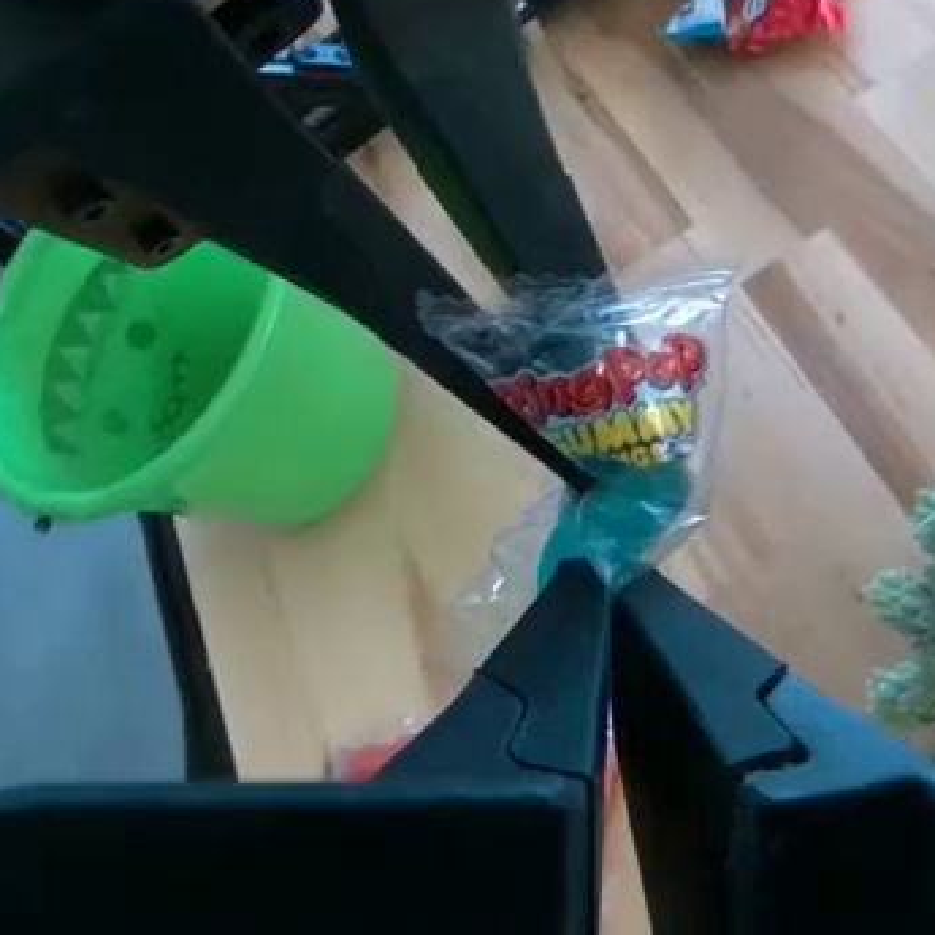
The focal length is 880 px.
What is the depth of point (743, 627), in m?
0.340
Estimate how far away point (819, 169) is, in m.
0.391
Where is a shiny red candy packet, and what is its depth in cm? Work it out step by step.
Location: (781, 4)
Edge pixels: (724, 6), (841, 6)
Size in the image = 841 - 724 = 117 px
Physical size ~ 5.3 cm
Depth = focal length * physical size / size in the image = 880 * 5.3 / 117 = 39.9 cm
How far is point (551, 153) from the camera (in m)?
0.102
